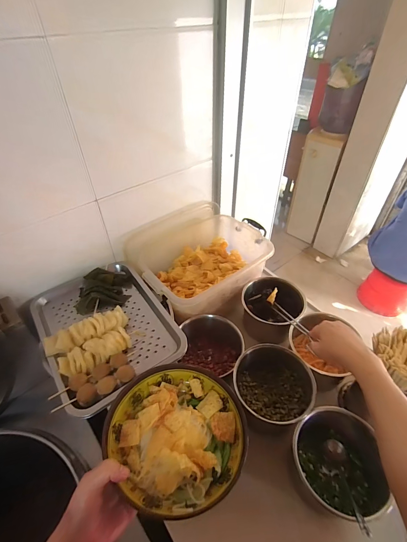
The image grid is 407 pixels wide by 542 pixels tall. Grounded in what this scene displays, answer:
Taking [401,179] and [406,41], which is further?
[401,179]

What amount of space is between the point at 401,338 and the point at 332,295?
5.529ft

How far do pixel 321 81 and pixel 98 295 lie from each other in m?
2.22

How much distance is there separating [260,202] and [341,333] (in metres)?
0.86

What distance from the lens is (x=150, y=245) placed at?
0.85 m

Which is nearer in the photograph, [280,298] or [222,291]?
[222,291]

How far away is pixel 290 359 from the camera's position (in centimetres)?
69.0

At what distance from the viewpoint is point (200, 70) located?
0.69m

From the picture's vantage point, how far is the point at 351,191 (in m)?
1.92

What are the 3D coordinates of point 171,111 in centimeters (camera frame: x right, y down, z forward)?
(-7.6, -38.0, 66.4)

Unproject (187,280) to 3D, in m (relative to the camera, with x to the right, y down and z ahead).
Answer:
(-0.050, 0.028, 0.864)

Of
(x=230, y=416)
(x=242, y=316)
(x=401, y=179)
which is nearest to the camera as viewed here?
(x=230, y=416)

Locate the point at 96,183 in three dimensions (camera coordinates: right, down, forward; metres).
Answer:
(-0.249, -0.204, 0.648)

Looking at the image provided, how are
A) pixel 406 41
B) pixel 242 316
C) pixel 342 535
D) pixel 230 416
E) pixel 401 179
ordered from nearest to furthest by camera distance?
pixel 230 416 < pixel 342 535 < pixel 242 316 < pixel 406 41 < pixel 401 179

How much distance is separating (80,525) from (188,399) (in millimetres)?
211

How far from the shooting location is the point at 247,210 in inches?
50.83

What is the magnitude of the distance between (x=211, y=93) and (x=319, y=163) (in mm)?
1494

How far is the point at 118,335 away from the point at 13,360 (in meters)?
0.25

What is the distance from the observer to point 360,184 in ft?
6.06

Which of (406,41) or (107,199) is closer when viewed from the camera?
(107,199)

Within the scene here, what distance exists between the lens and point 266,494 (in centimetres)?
58.5

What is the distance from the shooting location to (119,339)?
58.8cm

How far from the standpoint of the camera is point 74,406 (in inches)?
20.13
